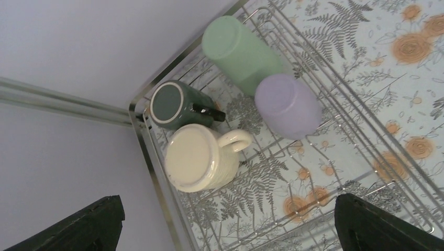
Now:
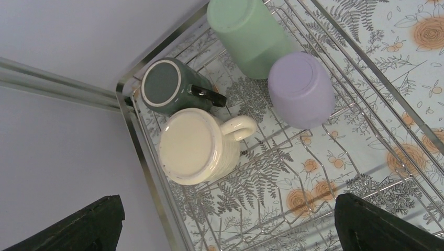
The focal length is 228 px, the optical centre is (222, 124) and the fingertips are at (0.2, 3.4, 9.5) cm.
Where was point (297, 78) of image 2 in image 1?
[278, 96]
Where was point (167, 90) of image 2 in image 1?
[171, 108]
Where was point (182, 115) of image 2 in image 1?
[184, 130]
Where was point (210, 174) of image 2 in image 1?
[209, 182]
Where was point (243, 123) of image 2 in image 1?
[238, 136]
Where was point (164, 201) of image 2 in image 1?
[172, 209]
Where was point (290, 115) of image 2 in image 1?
[278, 128]
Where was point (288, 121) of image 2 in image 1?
[280, 133]
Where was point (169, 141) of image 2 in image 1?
[174, 153]
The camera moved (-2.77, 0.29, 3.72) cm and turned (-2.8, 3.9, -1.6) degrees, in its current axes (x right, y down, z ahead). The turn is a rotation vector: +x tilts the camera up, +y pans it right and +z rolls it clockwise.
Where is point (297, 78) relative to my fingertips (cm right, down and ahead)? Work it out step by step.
Same point in image 1: (278, 96)
Lens distortion: small
Without the rotation = (278, 96) rotated by (2.8, -3.9, 1.6) degrees = (263, 86)
Parallax in x = 263 - 297 = -34 px
Pixels from centre = 263 - 222 = 41 px
Depth = (focal length × move right - pixels from centre × move ahead) / parallax = (228 × (-2.77) - 41 × 3.72) / (-34) = (-631.56 - 152.52) / (-34) = -784.08 / (-34) = 23.1 cm
Right of the camera = (x - centre x) × depth / focal length = (297 - 222) × 23.1 / 228 = 7.6 cm
Down from the camera = (y - centre y) × depth / focal length = (78 - 124) × 23.1 / 228 = -4.7 cm
Offset = (right, down, depth) - fingertips = (7.6, -4.7, 23.1) - (0.2, 3.4, 9.5) = (7.4, -8.1, 13.6) cm
Between the fingers? no
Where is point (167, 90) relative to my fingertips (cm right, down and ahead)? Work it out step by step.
Same point in image 1: (171, 108)
Lens distortion: small
Without the rotation = (171, 108) rotated by (2.8, -3.9, 1.6) degrees = (155, 95)
Parallax in x = 155 - 167 = -12 px
Pixels from centre = 155 - 222 = -67 px
Depth = (focal length × move right - pixels from centre × move ahead) / parallax = (228 × (-2.77) - (-67) × 3.72) / (-12) = (-631.56 - (-249.24)) / (-12) = -382.32 / (-12) = 31.9 cm
Right of the camera ≈ -7.8 cm
Down from the camera ≈ -4.9 cm
Offset = (right, down, depth) - fingertips = (-7.8, -4.9, 31.9) - (0.2, 3.4, 9.5) = (-8.0, -8.3, 22.4) cm
Between the fingers? no
